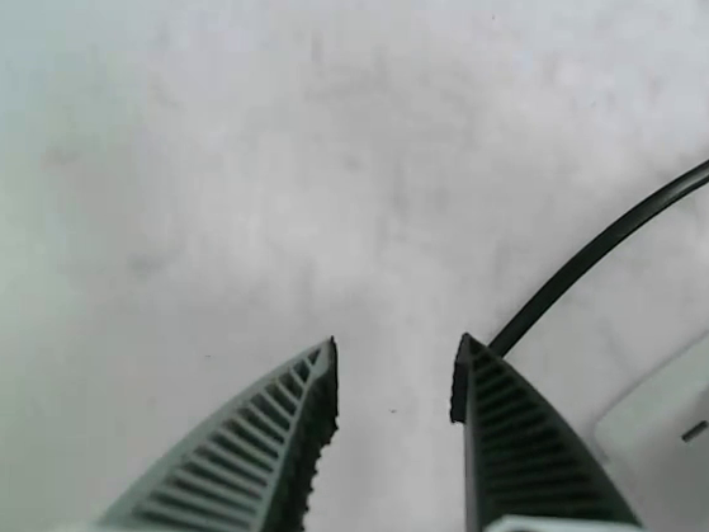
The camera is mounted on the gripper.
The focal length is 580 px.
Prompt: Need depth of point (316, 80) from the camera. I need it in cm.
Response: 15 cm.

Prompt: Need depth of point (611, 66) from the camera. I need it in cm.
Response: 14 cm.

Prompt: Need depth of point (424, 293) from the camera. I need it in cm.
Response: 15 cm.

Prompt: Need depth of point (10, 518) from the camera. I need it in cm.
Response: 16 cm.

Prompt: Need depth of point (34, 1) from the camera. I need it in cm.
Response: 17 cm.

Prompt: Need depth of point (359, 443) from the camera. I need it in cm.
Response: 15 cm.

